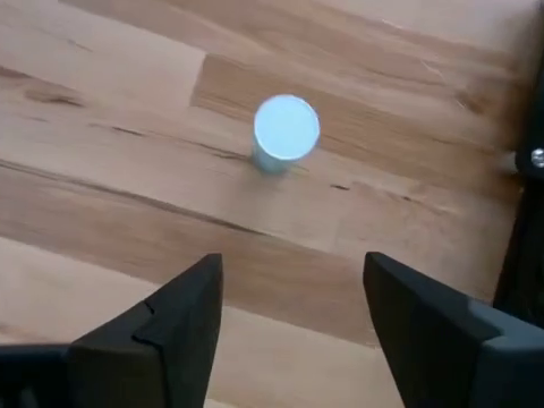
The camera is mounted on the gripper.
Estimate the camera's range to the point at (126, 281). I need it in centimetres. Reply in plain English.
It's 19.9cm away.
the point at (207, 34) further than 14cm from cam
yes
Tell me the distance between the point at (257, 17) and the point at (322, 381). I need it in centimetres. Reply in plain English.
About 21.3cm, straight-line.
